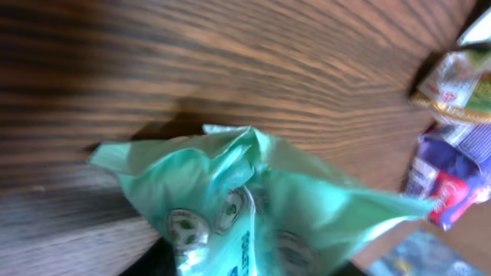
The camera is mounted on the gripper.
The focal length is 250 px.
To bring the purple pack at (449,177) and the gripper together by moving only the gripper, which way should it go in the camera view: left or right?
Answer: right
One person says the teal packet at (259,213) is left of the purple pack at (449,177) in the camera view; another says right. Which word did the mistaken person use: left or right?
Answer: right
With only the camera's flash as light, would the teal packet at (259,213) receive less flash light than the purple pack at (449,177)?
Answer: no
